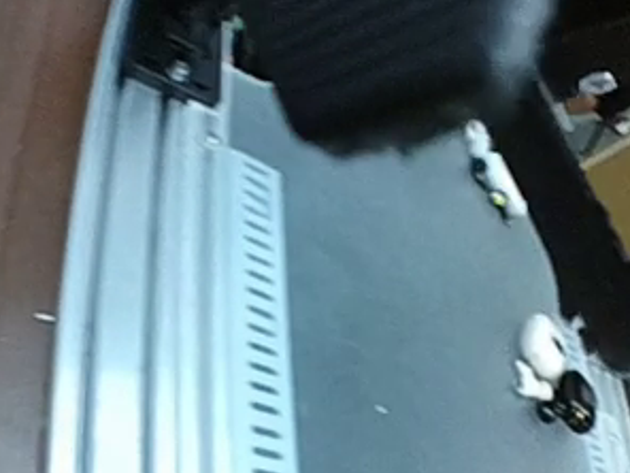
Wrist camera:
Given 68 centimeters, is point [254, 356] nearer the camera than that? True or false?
true

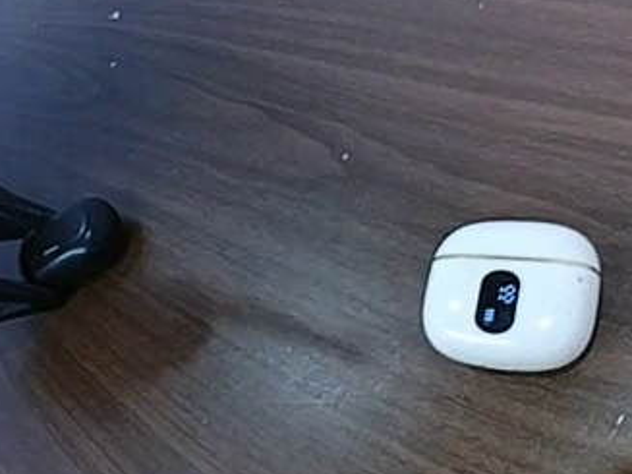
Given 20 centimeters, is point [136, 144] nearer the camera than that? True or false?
false

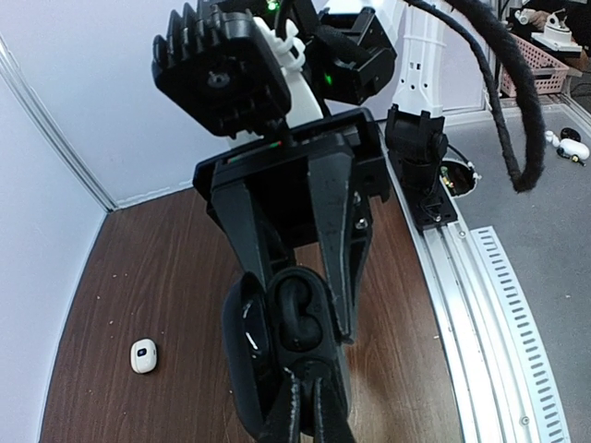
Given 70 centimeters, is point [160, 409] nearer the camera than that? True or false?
true

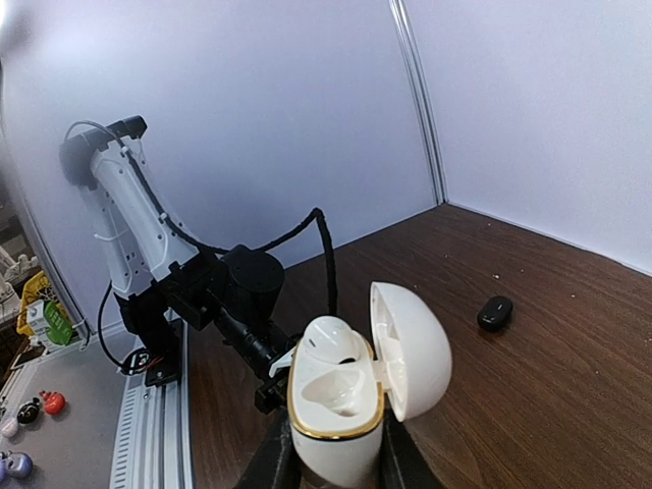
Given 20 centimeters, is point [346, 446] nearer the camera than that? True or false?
true

